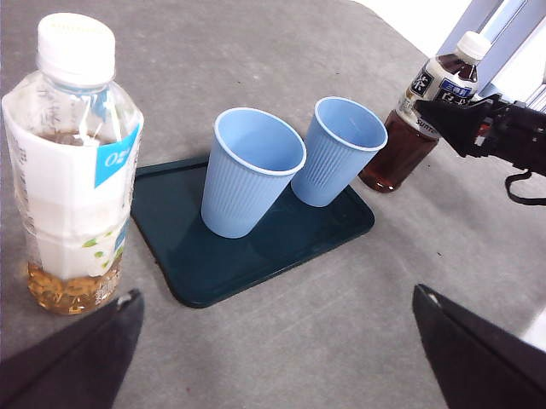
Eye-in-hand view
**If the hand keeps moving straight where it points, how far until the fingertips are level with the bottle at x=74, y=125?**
Estimated 7.3 cm.

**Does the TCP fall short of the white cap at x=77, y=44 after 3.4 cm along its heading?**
yes

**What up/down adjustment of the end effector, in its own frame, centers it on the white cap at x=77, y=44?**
Go 7.7 cm up.

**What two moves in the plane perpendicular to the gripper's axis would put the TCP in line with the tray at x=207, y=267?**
You'd move 6.7 cm left and 10.7 cm down.

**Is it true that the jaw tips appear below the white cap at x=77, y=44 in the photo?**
Yes.

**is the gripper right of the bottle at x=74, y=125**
yes

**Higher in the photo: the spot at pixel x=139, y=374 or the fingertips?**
In the photo, the fingertips appear higher than the spot at pixel x=139, y=374.

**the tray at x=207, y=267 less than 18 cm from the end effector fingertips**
no

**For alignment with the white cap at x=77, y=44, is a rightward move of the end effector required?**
no

